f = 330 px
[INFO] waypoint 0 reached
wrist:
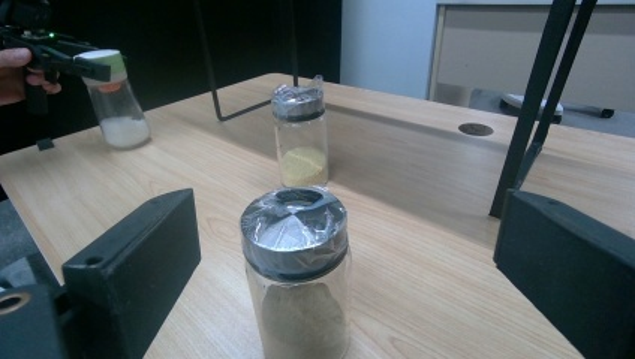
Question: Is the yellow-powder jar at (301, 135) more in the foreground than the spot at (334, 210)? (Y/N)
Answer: N

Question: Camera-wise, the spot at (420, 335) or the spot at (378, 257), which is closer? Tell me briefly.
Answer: That's the spot at (420, 335).

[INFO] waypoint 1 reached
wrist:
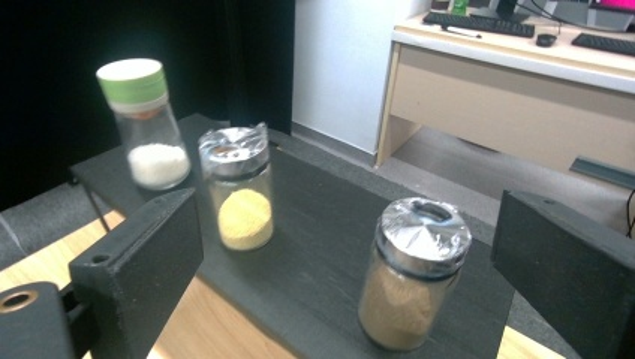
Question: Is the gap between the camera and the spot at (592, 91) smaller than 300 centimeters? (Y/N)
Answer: Y

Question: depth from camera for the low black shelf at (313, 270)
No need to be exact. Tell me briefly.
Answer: It's about 31 centimeters away.

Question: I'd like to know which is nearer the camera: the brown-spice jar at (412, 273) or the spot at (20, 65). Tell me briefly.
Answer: The brown-spice jar at (412, 273), by the look of it.

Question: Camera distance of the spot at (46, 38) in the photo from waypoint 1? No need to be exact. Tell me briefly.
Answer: Estimated at 109 centimeters.

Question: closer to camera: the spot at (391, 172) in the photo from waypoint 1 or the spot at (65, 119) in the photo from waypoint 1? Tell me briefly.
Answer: It's the spot at (65, 119) in the photo from waypoint 1.

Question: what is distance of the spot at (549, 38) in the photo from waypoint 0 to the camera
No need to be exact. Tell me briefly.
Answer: It's 24 centimeters away.

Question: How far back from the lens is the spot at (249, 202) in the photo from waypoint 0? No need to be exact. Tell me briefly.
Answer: Looks like 39 centimeters.

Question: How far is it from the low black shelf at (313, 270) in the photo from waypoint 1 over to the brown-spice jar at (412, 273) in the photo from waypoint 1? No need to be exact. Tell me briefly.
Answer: Looks like 13 centimeters.

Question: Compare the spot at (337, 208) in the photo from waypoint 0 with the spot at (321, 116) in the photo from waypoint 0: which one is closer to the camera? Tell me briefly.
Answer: The spot at (337, 208) in the photo from waypoint 0 is nearer.

